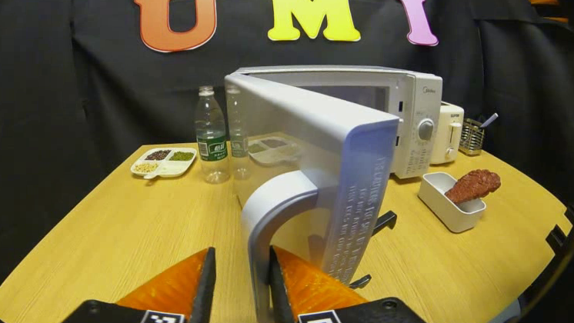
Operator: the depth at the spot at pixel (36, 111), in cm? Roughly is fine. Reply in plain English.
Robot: 42 centimeters, roughly.
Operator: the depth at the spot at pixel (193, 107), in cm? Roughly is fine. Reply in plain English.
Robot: 73 centimeters, roughly.
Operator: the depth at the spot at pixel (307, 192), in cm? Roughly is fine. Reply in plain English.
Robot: 12 centimeters, roughly.
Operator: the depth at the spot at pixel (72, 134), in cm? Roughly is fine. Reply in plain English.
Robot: 57 centimeters, roughly.
